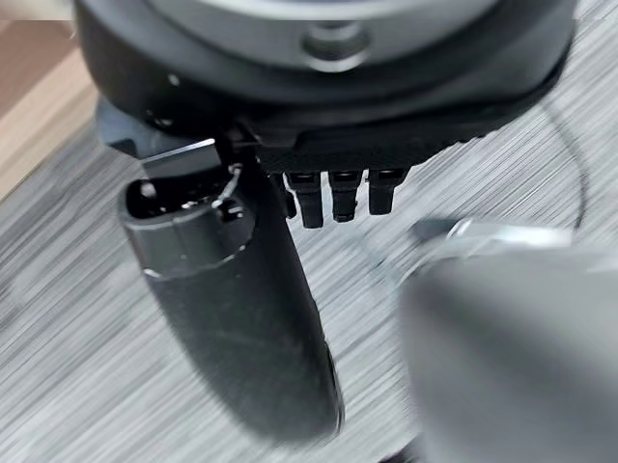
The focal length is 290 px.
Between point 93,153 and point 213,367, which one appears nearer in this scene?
point 213,367

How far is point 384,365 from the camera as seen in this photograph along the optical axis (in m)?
0.585

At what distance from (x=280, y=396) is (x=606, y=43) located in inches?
35.46

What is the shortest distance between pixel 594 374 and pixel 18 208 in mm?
1063

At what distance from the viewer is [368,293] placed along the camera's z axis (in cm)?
59.9

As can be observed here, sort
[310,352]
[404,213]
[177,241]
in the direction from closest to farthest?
[177,241] < [310,352] < [404,213]

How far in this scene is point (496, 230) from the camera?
22.52 inches

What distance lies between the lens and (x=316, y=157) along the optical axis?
0.244ft

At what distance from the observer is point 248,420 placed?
8.7 centimetres

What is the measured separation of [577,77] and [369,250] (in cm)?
53.8

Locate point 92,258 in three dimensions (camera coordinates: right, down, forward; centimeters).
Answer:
(-51.4, 4.1, 70.0)

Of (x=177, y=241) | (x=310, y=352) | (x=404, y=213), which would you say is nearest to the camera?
(x=177, y=241)

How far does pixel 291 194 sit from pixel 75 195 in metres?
0.790

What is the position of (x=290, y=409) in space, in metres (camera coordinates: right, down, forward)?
(-0.005, 0.048, 0.084)

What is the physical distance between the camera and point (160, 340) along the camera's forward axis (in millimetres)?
664

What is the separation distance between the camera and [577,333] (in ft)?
0.392

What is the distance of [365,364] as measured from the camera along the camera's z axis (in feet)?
1.939

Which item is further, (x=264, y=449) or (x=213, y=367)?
(x=264, y=449)

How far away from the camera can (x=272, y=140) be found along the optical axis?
0.062 m

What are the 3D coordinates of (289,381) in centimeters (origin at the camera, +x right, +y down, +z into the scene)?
(-0.5, 3.8, 7.8)

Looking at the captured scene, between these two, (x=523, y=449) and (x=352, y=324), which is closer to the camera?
(x=523, y=449)

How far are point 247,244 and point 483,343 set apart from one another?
12.5 centimetres

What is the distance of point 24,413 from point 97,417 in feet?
0.693
